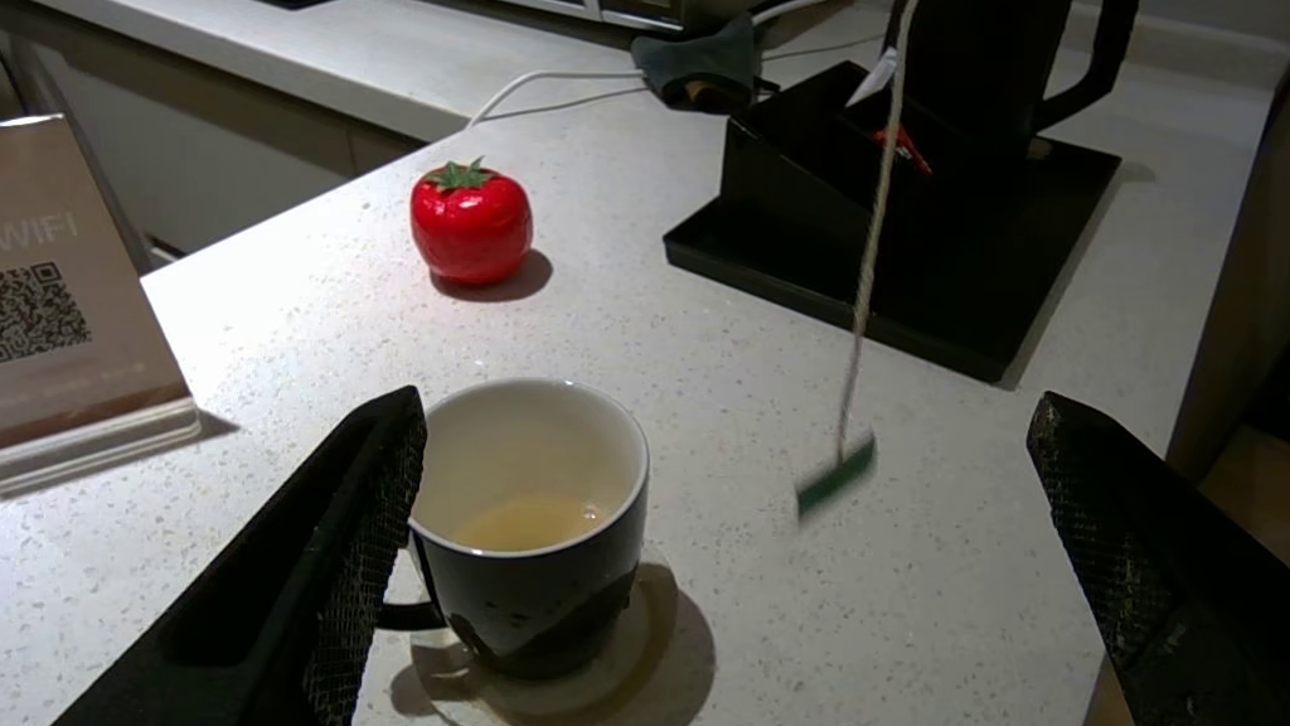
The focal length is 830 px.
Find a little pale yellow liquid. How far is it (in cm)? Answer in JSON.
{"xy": [529, 521], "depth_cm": 34.8}
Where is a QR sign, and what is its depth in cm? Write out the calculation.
Location: (14, 306)
Endpoints: (6, 271), (26, 357)
Size in the image = √((26 - 6)² + (357 - 271)²) = 88 px
Actual size ≈ 4.1 cm
Distance = focal length × actual size / size in the image = 830 × 4.1 / 88 = 38.7 cm
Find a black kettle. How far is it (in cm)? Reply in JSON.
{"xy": [983, 35], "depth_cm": 58.0}
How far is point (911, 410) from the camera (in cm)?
47.3
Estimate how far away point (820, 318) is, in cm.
53.1
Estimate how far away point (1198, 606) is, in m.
0.087
